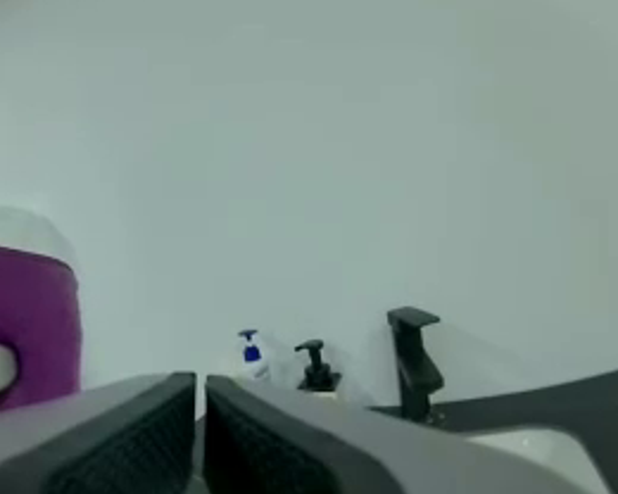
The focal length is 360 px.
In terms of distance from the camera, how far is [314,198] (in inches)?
26.27

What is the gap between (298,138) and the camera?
0.664m

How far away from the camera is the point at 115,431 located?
0.218 feet

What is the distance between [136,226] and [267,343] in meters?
0.406

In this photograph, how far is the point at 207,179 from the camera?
0.720 m

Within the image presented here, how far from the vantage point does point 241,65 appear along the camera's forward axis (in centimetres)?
67.9

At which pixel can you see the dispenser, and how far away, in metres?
(314, 369), 0.658 metres

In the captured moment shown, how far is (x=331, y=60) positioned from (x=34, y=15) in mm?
1116

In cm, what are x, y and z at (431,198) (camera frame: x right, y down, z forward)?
(20.6, -7.7, 61.6)

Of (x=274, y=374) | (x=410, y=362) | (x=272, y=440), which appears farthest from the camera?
(x=274, y=374)

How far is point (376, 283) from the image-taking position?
2.139ft

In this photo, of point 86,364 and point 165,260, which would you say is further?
point 86,364

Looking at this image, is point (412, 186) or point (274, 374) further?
point (274, 374)

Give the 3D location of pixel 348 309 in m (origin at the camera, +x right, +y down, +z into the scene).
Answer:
(0.071, 0.113, 0.669)

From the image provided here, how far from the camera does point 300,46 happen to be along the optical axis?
2.117ft

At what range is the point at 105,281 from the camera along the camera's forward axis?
823 millimetres

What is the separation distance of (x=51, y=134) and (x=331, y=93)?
0.836m

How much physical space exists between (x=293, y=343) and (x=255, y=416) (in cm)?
63.3
